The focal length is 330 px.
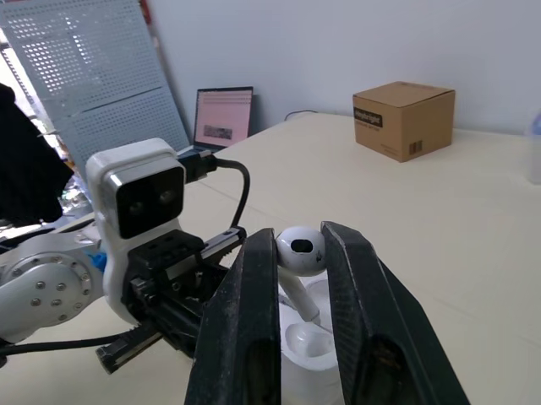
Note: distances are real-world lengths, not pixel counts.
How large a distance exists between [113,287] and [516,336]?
1.015ft

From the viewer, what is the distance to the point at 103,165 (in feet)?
0.54

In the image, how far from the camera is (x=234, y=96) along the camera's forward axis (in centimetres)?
105.1

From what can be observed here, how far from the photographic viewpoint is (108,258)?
0.20m

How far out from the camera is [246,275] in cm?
7.1

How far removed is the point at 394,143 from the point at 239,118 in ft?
1.98

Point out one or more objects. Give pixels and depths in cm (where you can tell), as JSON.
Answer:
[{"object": "open case", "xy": [310, 342]}, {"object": "white earbud", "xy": [299, 251], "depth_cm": 9.5}]

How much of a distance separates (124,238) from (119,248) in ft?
0.04

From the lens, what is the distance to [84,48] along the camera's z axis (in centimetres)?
120.8

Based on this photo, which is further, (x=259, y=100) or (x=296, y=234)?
(x=259, y=100)

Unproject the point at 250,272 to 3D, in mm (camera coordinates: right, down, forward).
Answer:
(-4, 15, 71)

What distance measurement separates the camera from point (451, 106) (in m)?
0.52

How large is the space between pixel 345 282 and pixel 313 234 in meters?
0.03

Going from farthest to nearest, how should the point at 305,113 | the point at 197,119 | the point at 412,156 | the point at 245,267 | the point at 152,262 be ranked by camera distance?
the point at 197,119 > the point at 305,113 > the point at 412,156 > the point at 152,262 > the point at 245,267

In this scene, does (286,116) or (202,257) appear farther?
(286,116)

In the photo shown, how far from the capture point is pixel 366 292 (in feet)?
0.21

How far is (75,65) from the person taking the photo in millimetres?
1214

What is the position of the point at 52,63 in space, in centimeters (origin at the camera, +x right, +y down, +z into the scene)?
(-78.9, -50.9, 117.8)
